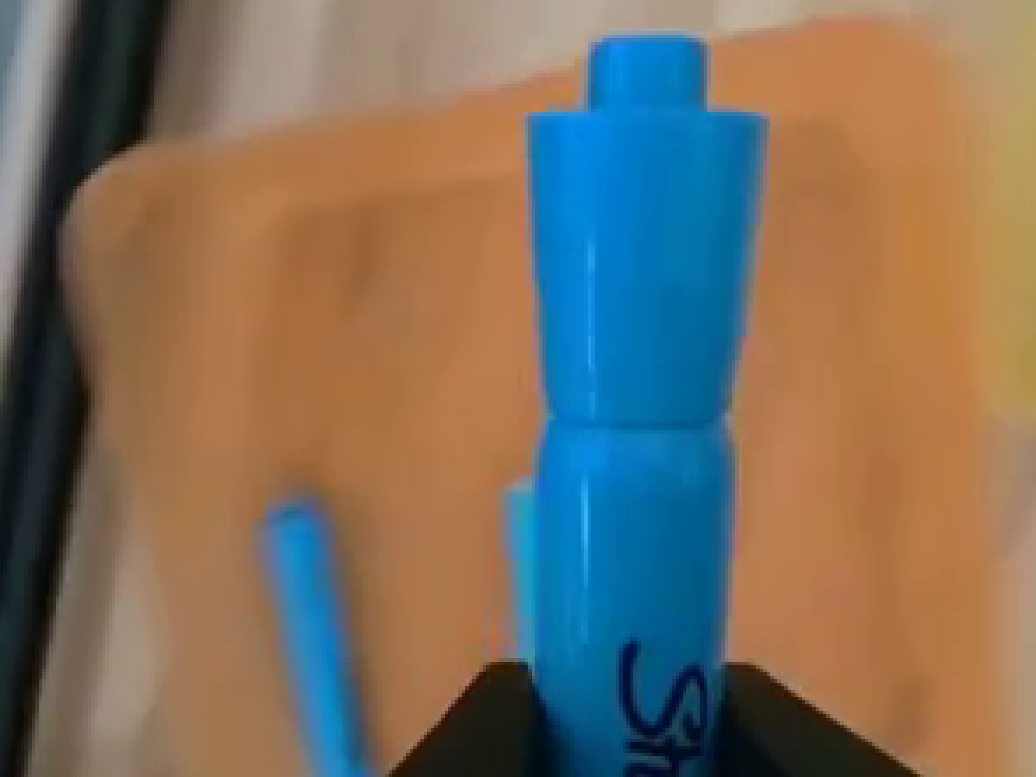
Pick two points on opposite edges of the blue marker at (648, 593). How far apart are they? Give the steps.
Real size ≈ 1.5 cm
Endpoints: (537, 593), (726, 593)
Apparent size = 726 − 537 = 189 px
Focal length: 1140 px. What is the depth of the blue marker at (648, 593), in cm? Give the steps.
Distance from the camera = focal length × real size ÷ apparent size = 1140 × 1.5 ÷ 189 = 9.0 cm
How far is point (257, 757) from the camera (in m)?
0.329
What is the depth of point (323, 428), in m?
0.311
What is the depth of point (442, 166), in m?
0.293
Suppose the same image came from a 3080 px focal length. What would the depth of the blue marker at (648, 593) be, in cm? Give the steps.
Distance from the camera = focal length × real size ÷ apparent size = 3080 × 1.5 ÷ 189 = 24.4 cm
